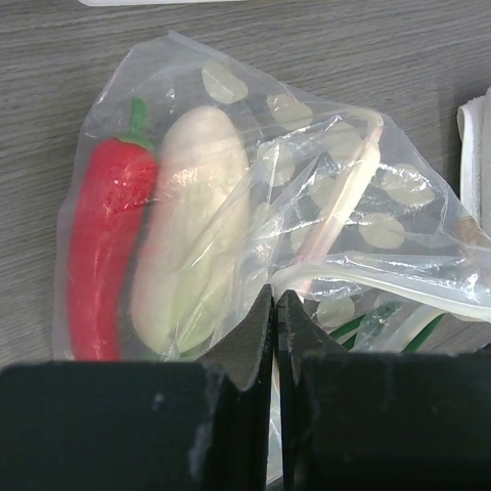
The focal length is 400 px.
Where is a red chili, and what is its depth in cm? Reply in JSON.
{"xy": [122, 169], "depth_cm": 18.3}
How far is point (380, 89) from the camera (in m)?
0.291
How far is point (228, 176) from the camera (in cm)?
20.8
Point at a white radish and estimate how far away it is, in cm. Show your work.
Location: (181, 292)
Endpoints: (149, 223), (242, 242)
Apparent span = √((242 - 149)² + (242 - 223)²) = 95 px
Physical span ≈ 4.8 cm
Distance = focal length × physical span / apparent span = 400 × 4.8 / 95 = 20.2 cm
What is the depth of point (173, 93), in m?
0.225
